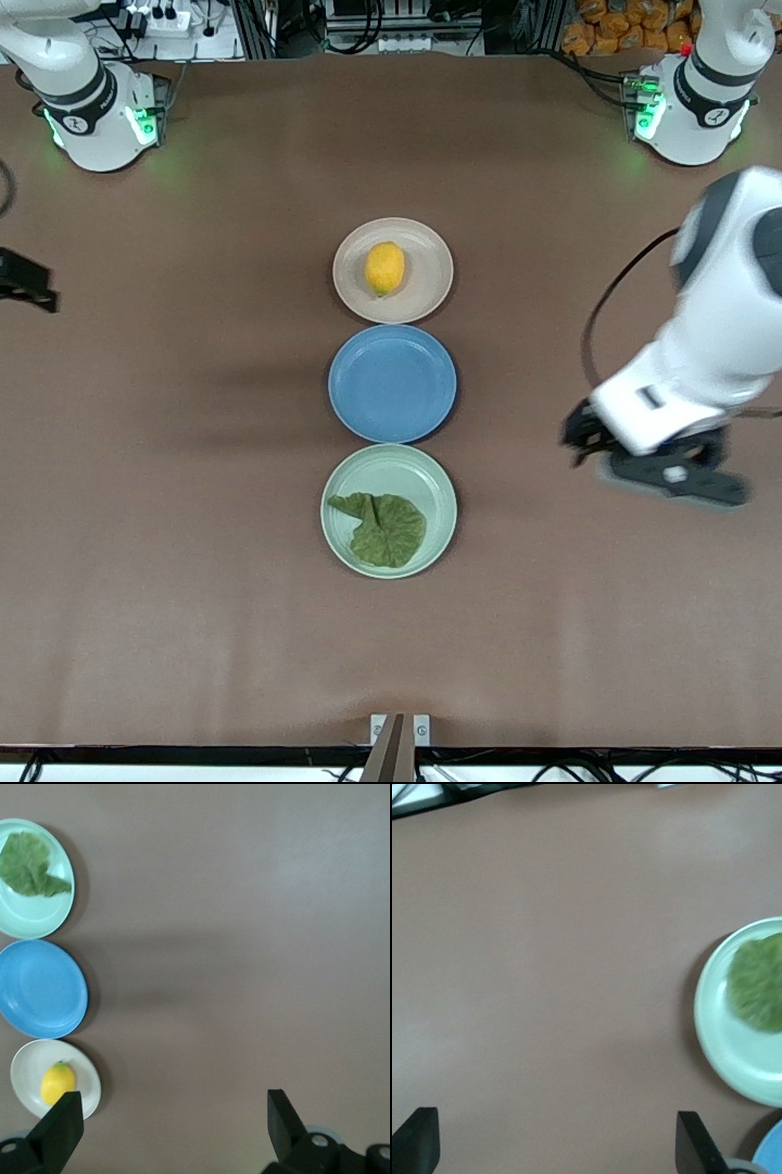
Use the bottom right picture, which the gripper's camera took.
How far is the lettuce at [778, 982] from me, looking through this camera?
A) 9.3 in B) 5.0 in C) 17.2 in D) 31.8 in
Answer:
C)
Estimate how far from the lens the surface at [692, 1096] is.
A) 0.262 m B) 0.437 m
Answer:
B)
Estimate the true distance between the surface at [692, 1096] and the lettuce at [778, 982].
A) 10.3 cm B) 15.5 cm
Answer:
B)
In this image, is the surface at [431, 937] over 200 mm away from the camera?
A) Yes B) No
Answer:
A)
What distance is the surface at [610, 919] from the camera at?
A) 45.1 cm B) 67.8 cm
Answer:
A)
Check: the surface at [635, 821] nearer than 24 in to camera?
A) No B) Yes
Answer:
B)
